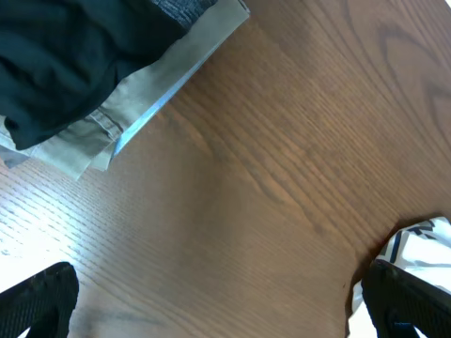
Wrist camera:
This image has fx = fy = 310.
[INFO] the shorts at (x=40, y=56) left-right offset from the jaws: 0.118m to the left
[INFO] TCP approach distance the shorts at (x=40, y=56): 0.140m
